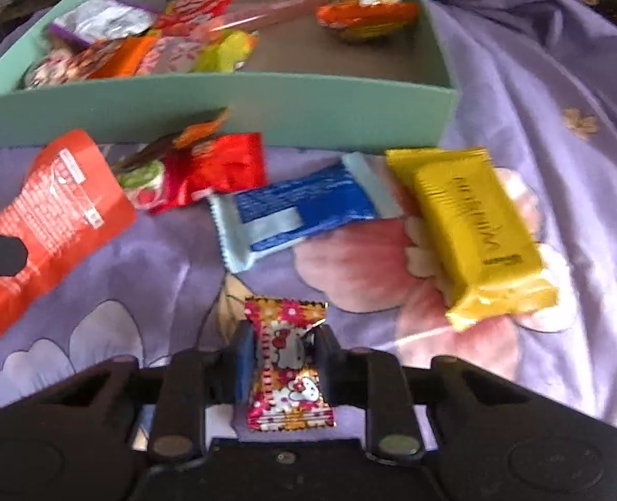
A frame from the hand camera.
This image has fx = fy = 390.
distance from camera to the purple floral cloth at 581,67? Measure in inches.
12.8 in

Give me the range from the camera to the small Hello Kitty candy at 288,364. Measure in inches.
5.3 in

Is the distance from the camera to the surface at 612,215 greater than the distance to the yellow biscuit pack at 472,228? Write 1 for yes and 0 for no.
1

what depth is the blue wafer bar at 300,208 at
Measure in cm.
20.5 cm

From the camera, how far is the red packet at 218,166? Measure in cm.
21.6 cm

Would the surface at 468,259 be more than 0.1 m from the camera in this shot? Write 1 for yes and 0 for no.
1

